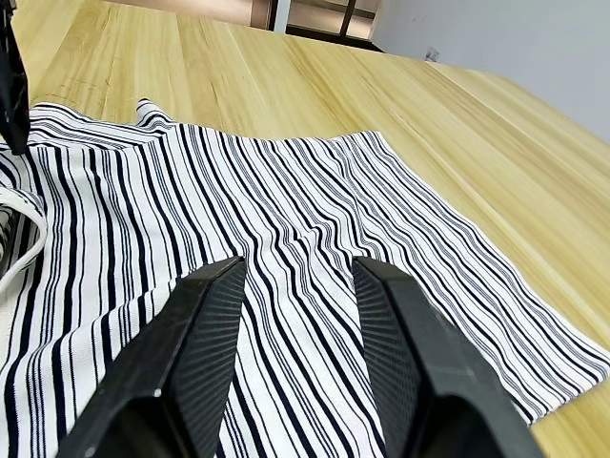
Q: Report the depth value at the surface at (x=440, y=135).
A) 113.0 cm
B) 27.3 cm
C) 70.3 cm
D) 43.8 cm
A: D)
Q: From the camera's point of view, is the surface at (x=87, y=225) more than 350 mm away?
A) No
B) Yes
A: A)
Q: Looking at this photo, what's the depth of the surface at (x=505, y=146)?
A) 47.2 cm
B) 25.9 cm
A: A)
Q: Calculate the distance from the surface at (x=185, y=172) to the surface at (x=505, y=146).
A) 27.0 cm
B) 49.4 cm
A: B)
